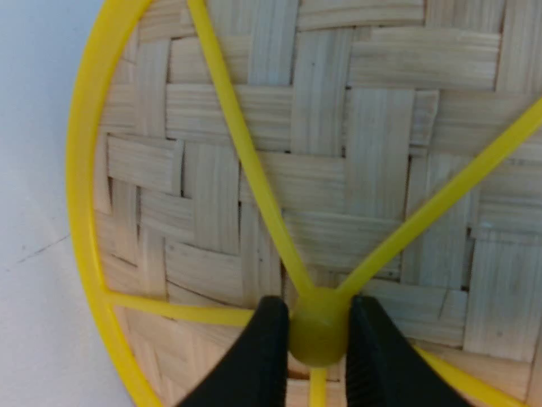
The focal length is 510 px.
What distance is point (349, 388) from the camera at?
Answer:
about 111 millimetres
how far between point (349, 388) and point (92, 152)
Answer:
about 104 millimetres
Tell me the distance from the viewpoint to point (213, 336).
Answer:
about 143 millimetres
